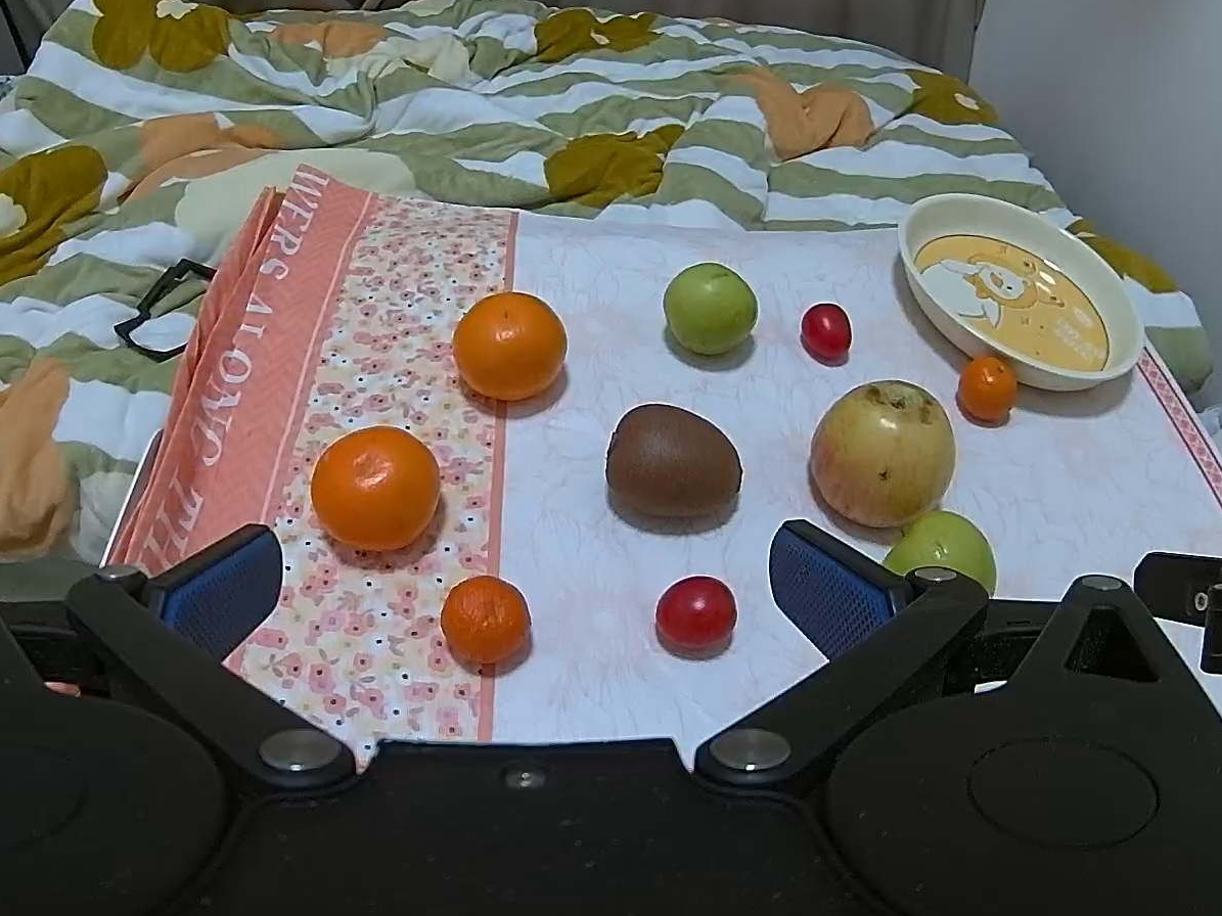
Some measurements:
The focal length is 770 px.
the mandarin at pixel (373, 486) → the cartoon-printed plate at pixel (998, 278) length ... 45.9 cm
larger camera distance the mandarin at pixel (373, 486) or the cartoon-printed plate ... The cartoon-printed plate
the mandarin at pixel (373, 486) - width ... 5.8 cm
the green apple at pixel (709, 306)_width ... 5.1 cm
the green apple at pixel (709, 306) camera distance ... 40.8 cm
